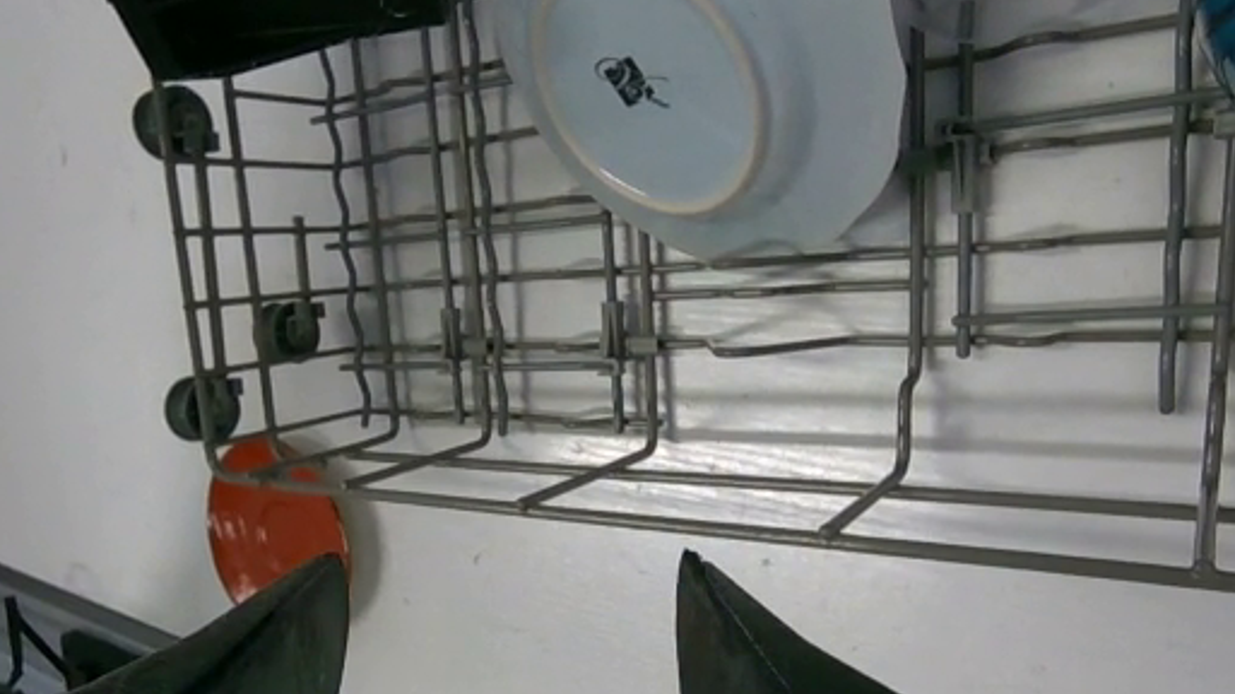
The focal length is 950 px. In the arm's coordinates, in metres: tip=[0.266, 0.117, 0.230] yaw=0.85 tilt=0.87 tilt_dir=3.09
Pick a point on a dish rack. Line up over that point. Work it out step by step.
Dish rack: at (995, 379)
Spot straight below the gripper: (913, 396)
Offset right in the picture ≈ 0.024 m
Offset up in the picture ≈ 0.008 m
Picture right, in the arm's axes = (cos(yaw), sin(yaw)) = (cos(0.85), sin(0.85)) = (0.660, 0.751)
Picture up, in the arm's axes = (-sin(yaw), cos(yaw)) = (-0.751, 0.660)
Move = offset right × picture right + offset up × picture up = 0.024 × (0.660, 0.751) + 0.008 × (-0.751, 0.660) = (0.010, 0.023) m
New position = tip + move = (0.266, 0.117) + (0.010, 0.023) = (0.276, 0.140) m
Length of the move = √(0.010² + 0.023²) = 0.025 m
Lined up before moving (within 0.02 m)? 0.025 ≥ 0.02, so no
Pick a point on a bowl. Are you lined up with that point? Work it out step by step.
Bowl: at (696, 34)
Spot straight below the gripper: (913, 396)
Offset right in the picture ≈ -0.045 m
Offset up in the picture ≈ 0.106 m
Picture right, in the arm's axes = (cos(yaw), sin(yaw)) = (cos(0.85), sin(0.85)) = (0.660, 0.751)
Picture up, in the arm's axes = (-sin(yaw), cos(yaw)) = (-0.751, 0.660)
Move = offset right × picture right + offset up × picture up = -0.045 × (0.660, 0.751) + 0.106 × (-0.751, 0.660) = (-0.109, 0.036) m
New position = tip + move = (0.266, 0.117) + (-0.109, 0.036) = (0.157, 0.153) m
Length of the move = √((-0.109)² + 0.036²) = 0.115 m
Lined up (within 0.02 m)? 0.115 ≥ 0.02, so no
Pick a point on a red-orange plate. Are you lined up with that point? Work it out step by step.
Red-orange plate: at (268, 533)
Spot straight below the gripper: (913, 396)
Offset right in the picture ≈ -0.341 m
Offset up in the picture ≈ -0.110 m
Picture right, in the arm's axes = (cos(yaw), sin(yaw)) = (cos(0.85), sin(0.85)) = (0.660, 0.751)
Picture up, in the arm's axes = (-sin(yaw), cos(yaw)) = (-0.751, 0.660)
Move = offset right × picture right + offset up × picture up = -0.341 × (0.660, 0.751) + (-0.110) × (-0.751, 0.660) = (-0.142, -0.329) m
New position = tip + move = (0.266, 0.117) + (-0.142, -0.329) = (0.124, -0.212) m
Length of the move = √((-0.142)² + (-0.329)²) = 0.358 m
Lined up (within 0.02 m)? 0.358 ≥ 0.02, so no
